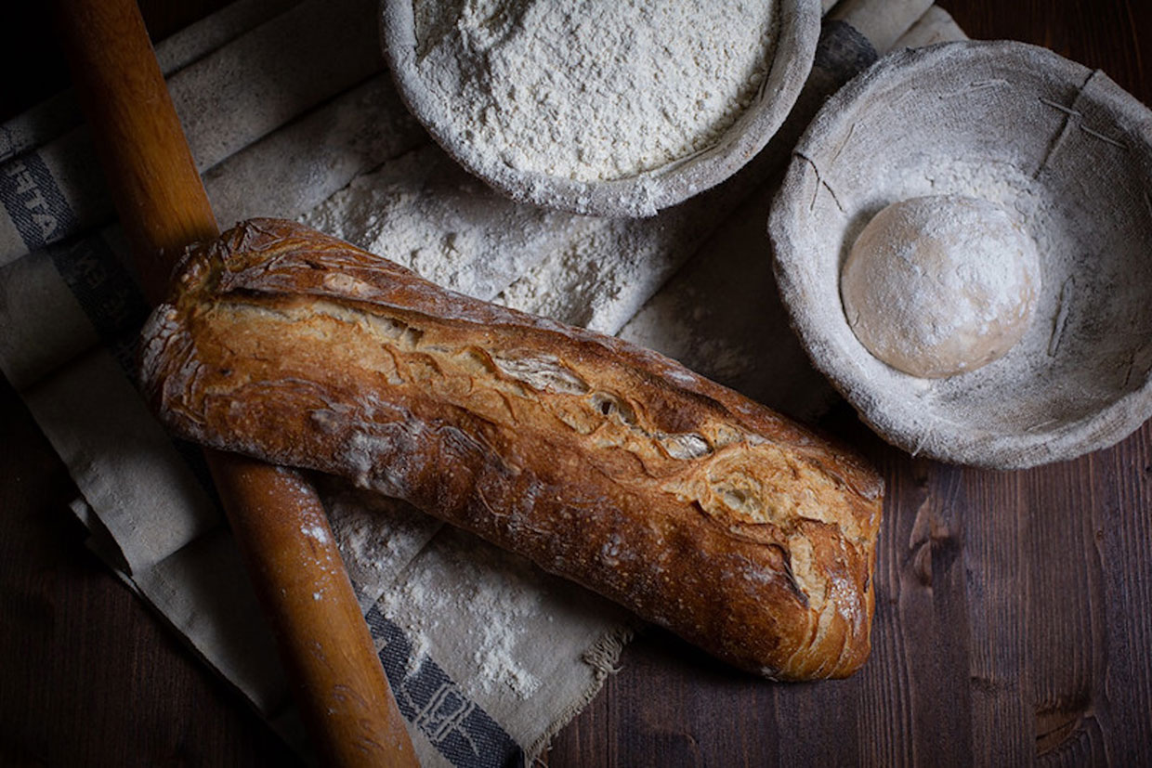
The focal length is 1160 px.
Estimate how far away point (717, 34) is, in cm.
54.3
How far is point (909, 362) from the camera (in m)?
0.562
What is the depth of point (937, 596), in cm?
60.8
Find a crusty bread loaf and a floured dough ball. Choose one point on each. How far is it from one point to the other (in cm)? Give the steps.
Crusty bread loaf: pixel (528, 443), depth ≈ 52.1 cm
Floured dough ball: pixel (941, 284), depth ≈ 54.7 cm
Offset in the image plane ≈ 20.7 cm
Depth offset = 54.7 − 52.1 = 2.6 cm
Distance = √(offset in the image plane² + depth offset²) = √(20.7² + 2.6²) = 20.9 cm
